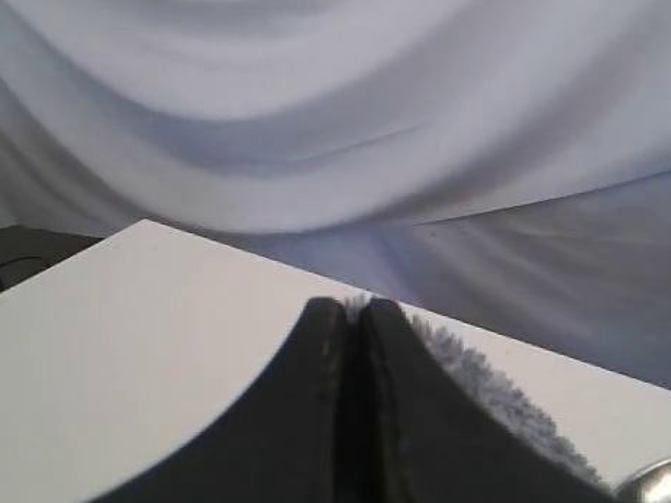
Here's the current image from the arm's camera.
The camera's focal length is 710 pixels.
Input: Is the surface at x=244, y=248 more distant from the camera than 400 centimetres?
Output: No.
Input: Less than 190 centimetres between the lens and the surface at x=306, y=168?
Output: Yes.
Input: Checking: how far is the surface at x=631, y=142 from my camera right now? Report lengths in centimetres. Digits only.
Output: 106.5
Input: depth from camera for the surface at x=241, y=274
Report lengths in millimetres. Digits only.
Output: 932
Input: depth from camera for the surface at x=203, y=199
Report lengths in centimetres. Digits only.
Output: 164.5
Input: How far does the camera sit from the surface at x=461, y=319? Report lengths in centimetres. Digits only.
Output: 144.2
